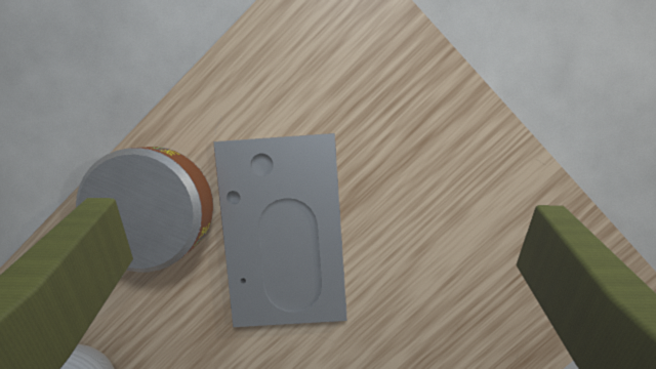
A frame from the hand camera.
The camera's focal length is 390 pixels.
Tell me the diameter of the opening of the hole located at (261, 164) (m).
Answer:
About 0.016 meters
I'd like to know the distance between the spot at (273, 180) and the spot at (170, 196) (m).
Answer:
About 0.069 meters
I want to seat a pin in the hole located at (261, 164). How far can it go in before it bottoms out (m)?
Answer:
About 0.005 meters
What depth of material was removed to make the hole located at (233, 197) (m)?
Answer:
About 0.007 meters
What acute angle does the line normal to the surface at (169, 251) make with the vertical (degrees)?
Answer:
About 2 degrees
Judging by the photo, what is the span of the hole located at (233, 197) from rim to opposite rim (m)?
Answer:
About 0.010 meters
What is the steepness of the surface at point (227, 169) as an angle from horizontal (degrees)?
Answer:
About 0 degrees
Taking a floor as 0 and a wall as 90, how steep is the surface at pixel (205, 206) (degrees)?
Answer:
About 89 degrees
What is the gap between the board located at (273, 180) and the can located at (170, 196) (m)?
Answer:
About 0.006 meters
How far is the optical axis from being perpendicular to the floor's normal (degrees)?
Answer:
About 83 degrees
